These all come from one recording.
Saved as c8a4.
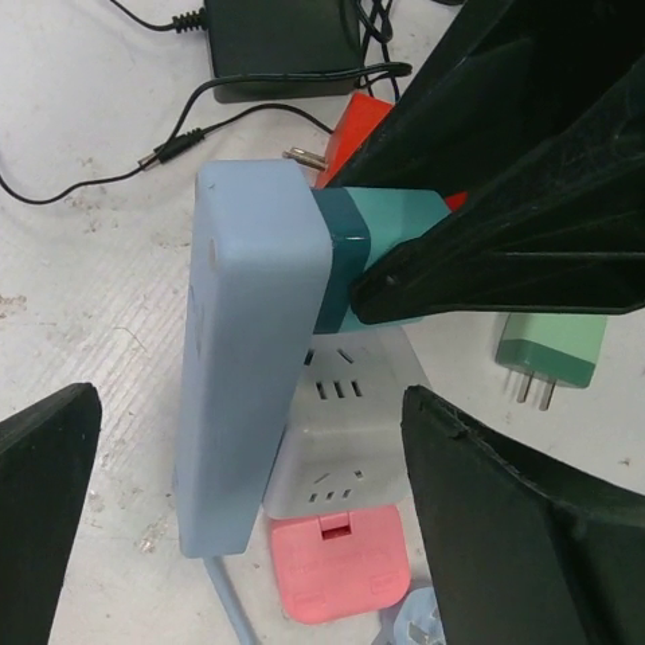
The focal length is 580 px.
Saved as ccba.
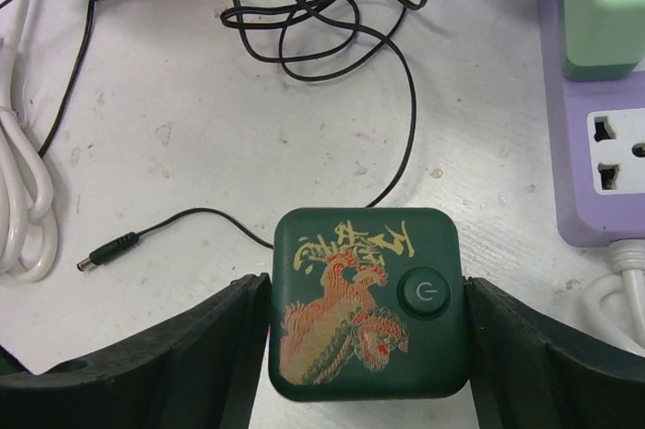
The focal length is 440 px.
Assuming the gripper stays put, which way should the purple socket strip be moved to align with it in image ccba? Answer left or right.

left

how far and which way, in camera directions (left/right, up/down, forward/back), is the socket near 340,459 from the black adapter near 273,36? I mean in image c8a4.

right 21 mm, down 179 mm, back 78 mm

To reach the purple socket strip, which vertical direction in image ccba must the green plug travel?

down

